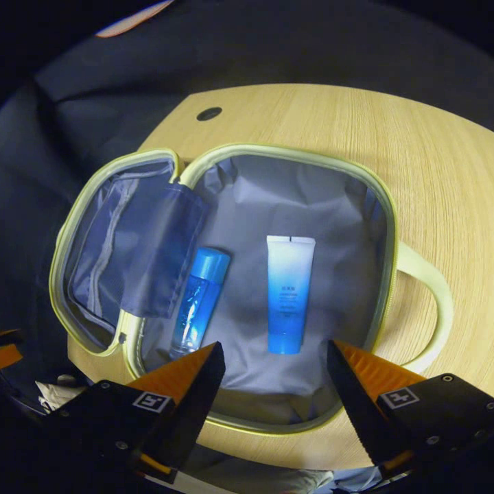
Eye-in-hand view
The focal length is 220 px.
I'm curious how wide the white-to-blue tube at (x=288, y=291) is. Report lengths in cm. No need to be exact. I'd say 4 centimeters.
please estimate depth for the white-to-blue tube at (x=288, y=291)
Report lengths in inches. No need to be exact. 8 inches.
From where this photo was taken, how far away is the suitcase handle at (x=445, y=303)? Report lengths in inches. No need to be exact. 5 inches, roughly.
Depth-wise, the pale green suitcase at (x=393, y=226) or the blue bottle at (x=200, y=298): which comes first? The pale green suitcase is nearer.
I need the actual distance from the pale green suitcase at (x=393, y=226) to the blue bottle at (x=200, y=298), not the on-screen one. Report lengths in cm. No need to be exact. About 19 centimeters apart.
